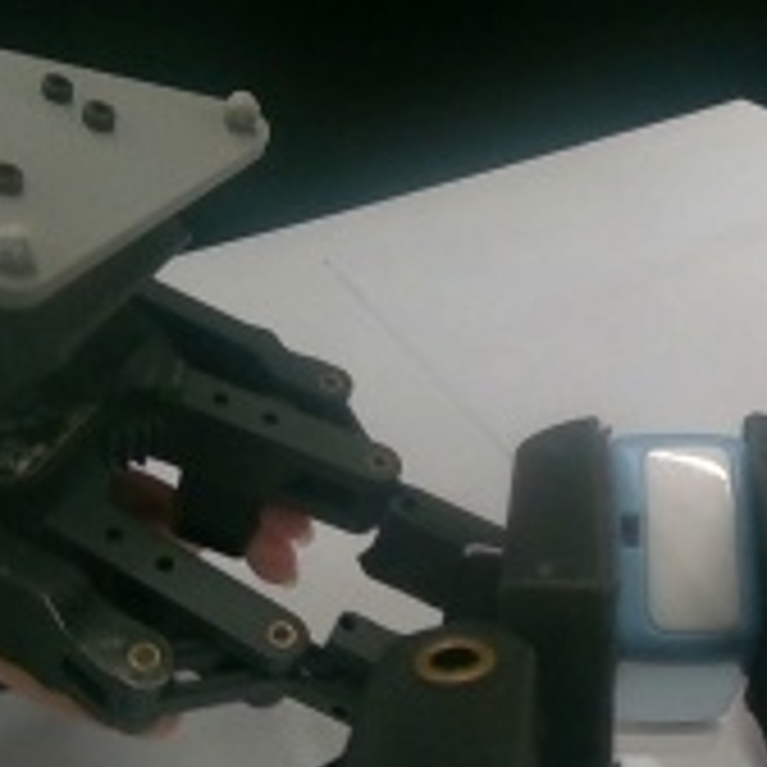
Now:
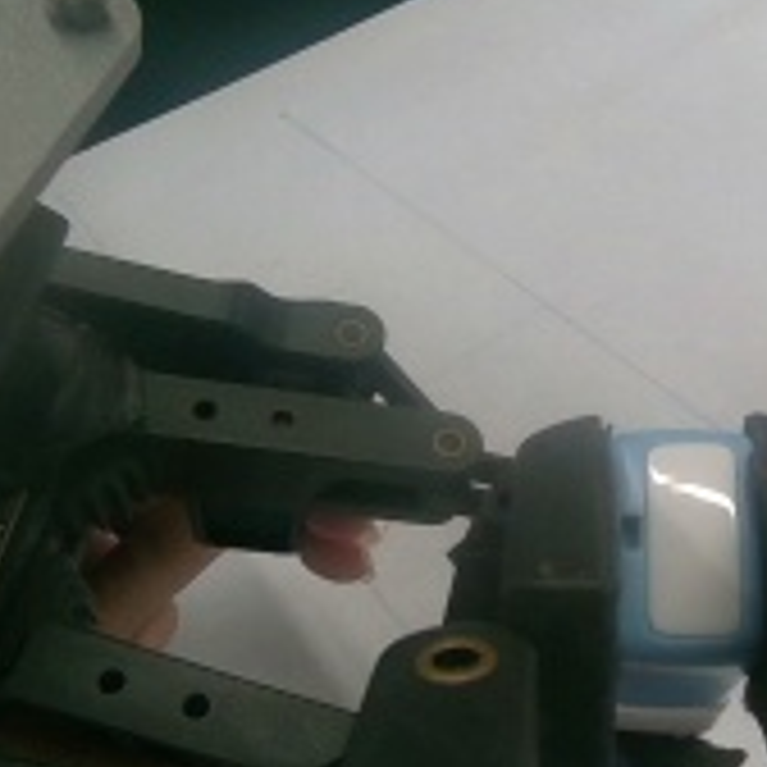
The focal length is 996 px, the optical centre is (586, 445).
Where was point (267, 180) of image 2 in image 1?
[301, 317]
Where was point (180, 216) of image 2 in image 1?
hidden
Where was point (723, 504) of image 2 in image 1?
moved
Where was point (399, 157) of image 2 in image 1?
[421, 317]
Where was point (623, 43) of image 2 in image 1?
[634, 250]
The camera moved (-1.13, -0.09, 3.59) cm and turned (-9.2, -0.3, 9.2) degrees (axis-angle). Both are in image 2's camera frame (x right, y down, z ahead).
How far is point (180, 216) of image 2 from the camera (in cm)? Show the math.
Same point in image 1: hidden, so can't triangulate
Depth: about 37.5 cm
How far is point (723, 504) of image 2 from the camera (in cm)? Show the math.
Same point in image 1: it moved, so can't triangulate
Depth: about 8.3 cm
